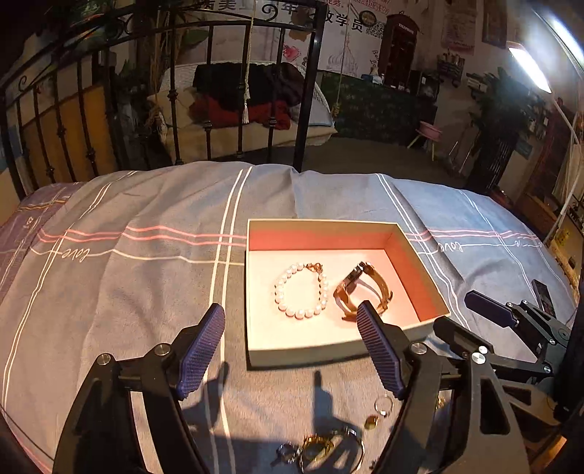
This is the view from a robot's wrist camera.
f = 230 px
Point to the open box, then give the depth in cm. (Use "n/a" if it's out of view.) 322,351, 16.3 centimeters
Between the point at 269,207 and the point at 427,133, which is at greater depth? point at 427,133
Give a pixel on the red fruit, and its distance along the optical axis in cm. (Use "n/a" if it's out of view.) n/a
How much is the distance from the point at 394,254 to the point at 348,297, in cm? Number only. 11.2
